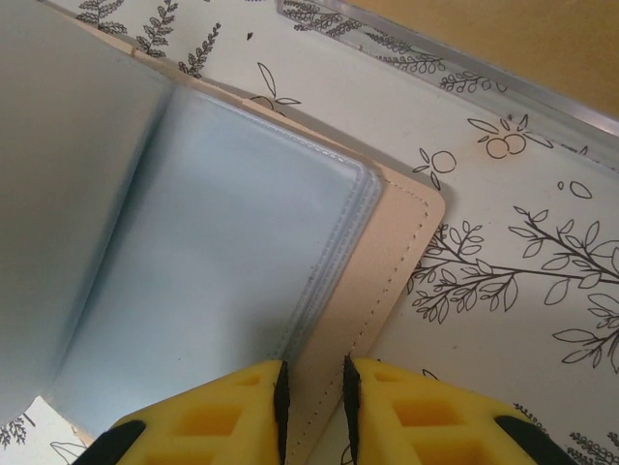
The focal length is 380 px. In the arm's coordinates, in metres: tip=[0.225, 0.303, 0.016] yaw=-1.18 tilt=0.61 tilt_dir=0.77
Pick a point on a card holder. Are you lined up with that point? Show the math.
Card holder: pixel (244, 217)
Going straight down, the gripper lands at: (318, 375)
Error right in the image: about -0.017 m
Error up in the image: about 0.040 m
Image right, in the arm's axes = (cos(yaw), sin(yaw)) = (cos(-1.18), sin(-1.18)) = (0.381, -0.925)
Image up, in the arm's axes = (-sin(yaw), cos(yaw)) = (0.925, 0.381)
Move = error right * image right + error up * image up = -0.017 * (0.381, -0.925) + 0.040 * (0.925, 0.381) = (0.031, 0.031) m
New position = tip + move = (0.225, 0.303) + (0.031, 0.031) = (0.256, 0.334) m
Length of the move = sqrt(0.031^2 + 0.031^2) = 0.044 m
Lined up (within 0.02 m)? 0.044 >= 0.02, so no
